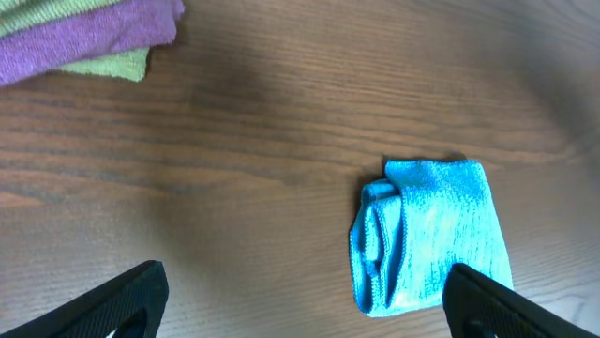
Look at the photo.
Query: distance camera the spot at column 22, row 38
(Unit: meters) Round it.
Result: ~0.14 m.
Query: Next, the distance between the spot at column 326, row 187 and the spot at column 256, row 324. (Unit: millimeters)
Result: ~122 mm.
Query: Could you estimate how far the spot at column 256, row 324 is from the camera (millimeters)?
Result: ~227 mm.
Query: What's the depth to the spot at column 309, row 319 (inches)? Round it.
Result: ~10 in.
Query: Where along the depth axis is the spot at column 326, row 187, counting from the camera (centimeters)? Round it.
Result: ~27 cm.
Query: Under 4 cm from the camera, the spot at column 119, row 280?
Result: No.
